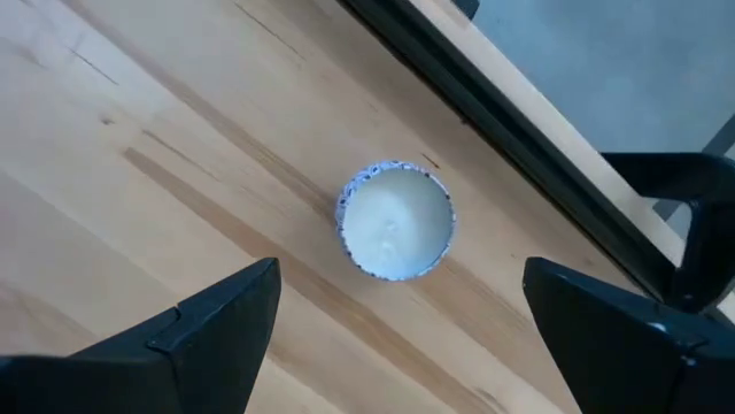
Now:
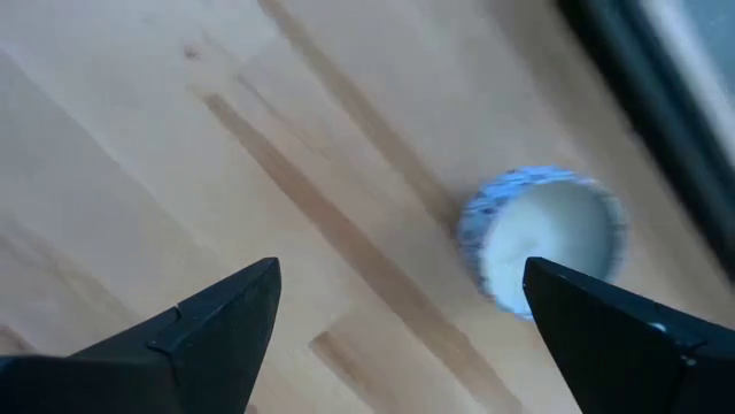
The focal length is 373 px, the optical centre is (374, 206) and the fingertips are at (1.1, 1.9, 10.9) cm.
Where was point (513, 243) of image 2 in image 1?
[371, 222]
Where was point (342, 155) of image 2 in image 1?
[238, 178]
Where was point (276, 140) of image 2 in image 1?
[183, 175]
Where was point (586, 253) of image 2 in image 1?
[435, 221]
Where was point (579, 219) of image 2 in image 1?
[420, 194]
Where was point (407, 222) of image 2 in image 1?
[301, 222]
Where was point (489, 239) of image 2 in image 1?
[345, 221]
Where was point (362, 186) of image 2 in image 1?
[258, 200]
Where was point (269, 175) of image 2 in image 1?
[185, 204]
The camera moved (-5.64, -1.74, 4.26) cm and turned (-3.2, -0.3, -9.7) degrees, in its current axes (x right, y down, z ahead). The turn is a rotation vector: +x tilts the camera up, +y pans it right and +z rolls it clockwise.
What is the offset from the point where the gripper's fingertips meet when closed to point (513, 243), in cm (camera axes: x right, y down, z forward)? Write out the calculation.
Match in image 1: (371, 222)
Lens distortion: small
With the camera's turn undone = (371, 222) rotated by (3.2, 0.3, 9.7) degrees = (372, 201)
Disparity in x = 372 − 513 = -141 px
Pixels from centre = 372 − 374 = -2 px
Depth = (focal length × move right − pixels from centre × move ahead) ÷ disparity = (373 × (-5.64) − (-2) × 4.26) ÷ (-141) = (-2103.72 − (-8.52)) ÷ (-141) = -2095.2 ÷ (-141) = 14.9 cm
Right of the camera = (x − centre x) × depth ÷ focal length = (513 − 374) × 14.9 ÷ 373 = 5.6 cm
Down from the camera = (y − centre y) × depth ÷ focal length = (243 − 206) × 14.9 ÷ 373 = 1.5 cm
Offset = (right, down, depth) − fingertips = (5.6, 1.5, 14.9) − (1.1, 1.9, 10.9) = (4.5, -0.4, 4.0) cm
Between the fingers? no
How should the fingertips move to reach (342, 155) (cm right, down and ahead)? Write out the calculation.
Match in image 1: (238, 178)
Lens distortion: small
With the camera's turn undone = (238, 178) rotated by (3.2, 0.3, 9.7) degrees = (248, 135)
Disparity in x = 248 − 342 = -94 px
Pixels from centre = 248 − 374 = -126 px
Depth = (focal length × move right − pixels from centre × move ahead) ÷ disparity = (373 × (-5.64) − (-126) × 4.26) ÷ (-94) = (-2103.72 − (-536.76)) ÷ (-94) = -1566.96 ÷ (-94) = 16.7 cm
Right of the camera = (x − centre x) × depth ÷ focal length = (342 − 374) × 16.7 ÷ 373 = -1.4 cm
Down from the camera = (y − centre y) × depth ÷ focal length = (155 − 206) × 16.7 ÷ 373 = -2.3 cm
Offset = (right, down, depth) − fingertips = (-1.4, -2.3, 16.7) − (1.1, 1.9, 10.9) = (-2.5, -4.2, 5.8) cm
Between the fingers? no
